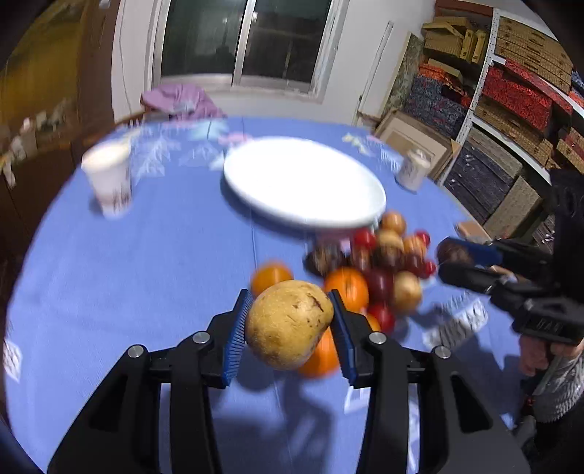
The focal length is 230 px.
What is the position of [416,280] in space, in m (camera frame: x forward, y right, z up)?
(0.218, 0.142, -0.044)

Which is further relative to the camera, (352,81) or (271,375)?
(352,81)

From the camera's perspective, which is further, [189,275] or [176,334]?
[189,275]

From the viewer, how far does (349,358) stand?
71mm

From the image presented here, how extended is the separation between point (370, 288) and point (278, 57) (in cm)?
155.9

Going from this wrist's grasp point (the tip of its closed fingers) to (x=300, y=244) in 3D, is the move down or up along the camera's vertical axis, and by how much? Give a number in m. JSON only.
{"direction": "up", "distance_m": 0.030}

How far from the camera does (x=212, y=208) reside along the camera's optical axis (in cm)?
28.1

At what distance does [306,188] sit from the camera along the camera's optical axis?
348 mm

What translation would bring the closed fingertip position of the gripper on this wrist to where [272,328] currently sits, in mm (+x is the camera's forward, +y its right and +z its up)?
(-45, -6, -1)

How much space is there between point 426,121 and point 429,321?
159.4 cm

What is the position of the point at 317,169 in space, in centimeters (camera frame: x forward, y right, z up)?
(40.1, 5.3, 13.2)

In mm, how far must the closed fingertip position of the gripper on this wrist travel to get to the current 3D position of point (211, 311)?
91

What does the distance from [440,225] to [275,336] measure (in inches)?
17.06

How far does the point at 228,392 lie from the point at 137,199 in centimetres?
27.6

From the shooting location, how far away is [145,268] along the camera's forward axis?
19.6 centimetres

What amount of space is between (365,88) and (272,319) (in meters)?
1.735

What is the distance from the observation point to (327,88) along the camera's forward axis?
124.8 cm

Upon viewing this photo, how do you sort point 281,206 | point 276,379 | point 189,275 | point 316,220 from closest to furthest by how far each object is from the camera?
point 276,379 → point 189,275 → point 316,220 → point 281,206

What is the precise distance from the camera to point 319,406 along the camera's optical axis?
0.141m

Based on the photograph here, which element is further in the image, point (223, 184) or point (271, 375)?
point (223, 184)

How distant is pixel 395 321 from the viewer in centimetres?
19.1

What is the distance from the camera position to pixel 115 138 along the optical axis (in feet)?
1.281

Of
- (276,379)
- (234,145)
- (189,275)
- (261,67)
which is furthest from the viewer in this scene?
(261,67)

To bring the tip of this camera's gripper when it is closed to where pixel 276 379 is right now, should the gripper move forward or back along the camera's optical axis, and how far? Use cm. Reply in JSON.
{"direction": "forward", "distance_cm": 2.2}

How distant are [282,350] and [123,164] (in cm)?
27.3

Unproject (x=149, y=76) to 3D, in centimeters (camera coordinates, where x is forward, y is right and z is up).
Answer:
(88.6, -84.1, 99.6)

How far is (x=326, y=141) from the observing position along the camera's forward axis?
0.548 meters
